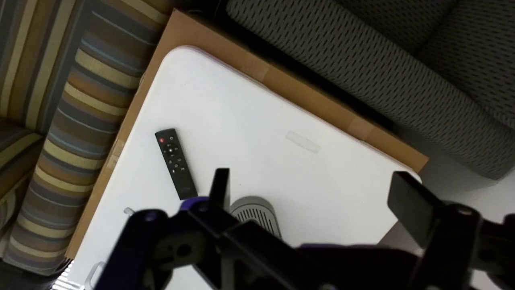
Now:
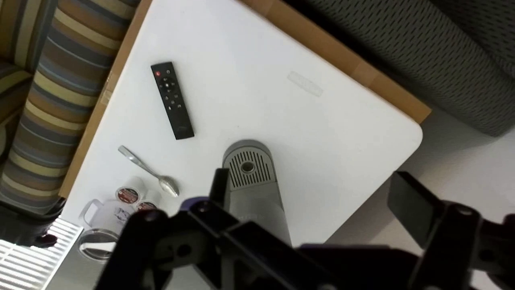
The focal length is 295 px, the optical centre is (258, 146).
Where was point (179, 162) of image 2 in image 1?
hidden
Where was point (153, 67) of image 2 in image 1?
[157, 134]
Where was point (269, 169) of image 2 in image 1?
[272, 225]
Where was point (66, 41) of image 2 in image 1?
[75, 112]
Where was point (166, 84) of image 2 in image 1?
[170, 150]
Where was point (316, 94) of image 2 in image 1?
[314, 150]
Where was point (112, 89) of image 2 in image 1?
[119, 154]
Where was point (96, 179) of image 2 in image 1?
[102, 240]
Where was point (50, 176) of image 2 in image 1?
[56, 237]
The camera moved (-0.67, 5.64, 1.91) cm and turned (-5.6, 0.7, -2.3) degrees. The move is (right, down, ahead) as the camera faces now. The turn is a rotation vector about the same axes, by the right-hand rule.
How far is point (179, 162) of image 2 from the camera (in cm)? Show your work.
Match in image 1: hidden, so can't triangulate
Estimated depth ~ 62.9 cm
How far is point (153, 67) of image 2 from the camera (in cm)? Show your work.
Match in image 1: (157, 134)
Lens distortion: small
With the camera's turn undone = (157, 134) rotated by (5.6, -0.7, 2.3) degrees = (153, 101)
Disparity in y = 101 - 67 = 34 px
Pixels from centre = 101 - 146 = -45 px
Depth = (focal length * move down - pixels from centre * move ahead) / disparity = (295 * 5.64 - (-45) * 1.91) / 34 = (1663.8 - (-85.95)) / 34 = 1749.75 / 34 = 51.5 cm
